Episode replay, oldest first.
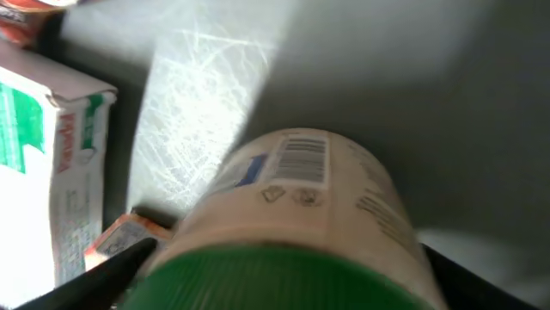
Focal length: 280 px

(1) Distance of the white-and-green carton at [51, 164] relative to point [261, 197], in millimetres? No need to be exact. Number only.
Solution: 73
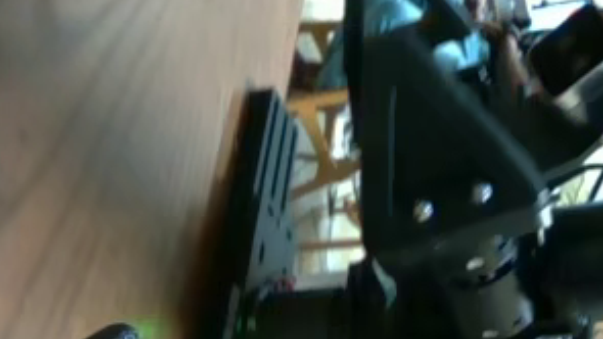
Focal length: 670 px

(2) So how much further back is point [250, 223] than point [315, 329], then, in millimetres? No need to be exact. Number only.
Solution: 64
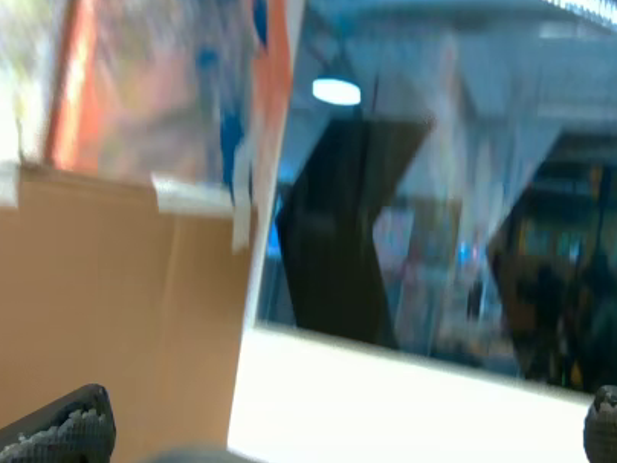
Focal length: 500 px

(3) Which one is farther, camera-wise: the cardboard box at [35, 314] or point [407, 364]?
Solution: point [407, 364]
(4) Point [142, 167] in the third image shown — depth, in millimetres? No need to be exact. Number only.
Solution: 682
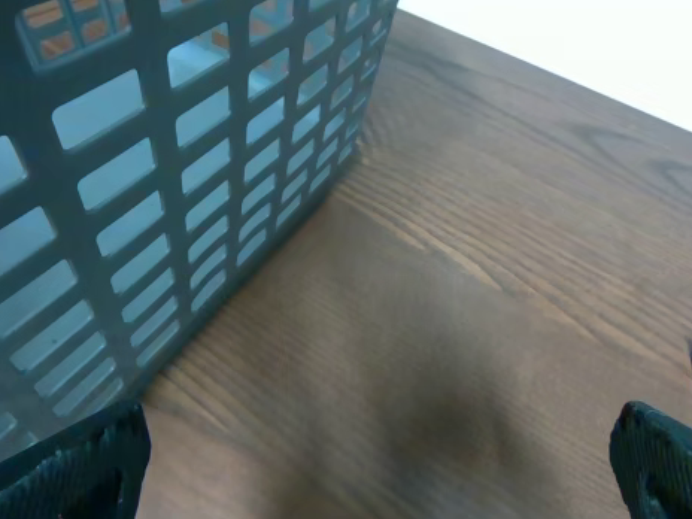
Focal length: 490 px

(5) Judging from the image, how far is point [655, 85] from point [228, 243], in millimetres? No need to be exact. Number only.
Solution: 508
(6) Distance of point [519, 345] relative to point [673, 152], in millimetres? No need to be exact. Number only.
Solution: 323
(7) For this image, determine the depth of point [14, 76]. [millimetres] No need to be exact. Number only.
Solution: 101
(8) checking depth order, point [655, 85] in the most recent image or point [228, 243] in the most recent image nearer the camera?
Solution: point [228, 243] in the most recent image
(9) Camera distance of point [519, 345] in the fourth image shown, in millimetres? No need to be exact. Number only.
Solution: 314
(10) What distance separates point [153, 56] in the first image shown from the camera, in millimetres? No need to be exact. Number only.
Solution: 97
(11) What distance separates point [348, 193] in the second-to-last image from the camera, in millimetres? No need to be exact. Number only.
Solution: 910
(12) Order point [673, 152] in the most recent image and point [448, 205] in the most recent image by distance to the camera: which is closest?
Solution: point [448, 205] in the most recent image
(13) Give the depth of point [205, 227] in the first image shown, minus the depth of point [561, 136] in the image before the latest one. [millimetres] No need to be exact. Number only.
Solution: -701
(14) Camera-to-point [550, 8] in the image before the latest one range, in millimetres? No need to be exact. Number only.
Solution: 775
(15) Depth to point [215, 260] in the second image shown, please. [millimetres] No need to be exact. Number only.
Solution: 481
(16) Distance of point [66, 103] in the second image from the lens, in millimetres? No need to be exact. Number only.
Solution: 358
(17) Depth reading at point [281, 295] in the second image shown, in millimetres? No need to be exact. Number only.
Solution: 445
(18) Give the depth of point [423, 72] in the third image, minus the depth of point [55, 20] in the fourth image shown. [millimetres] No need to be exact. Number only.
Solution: 476
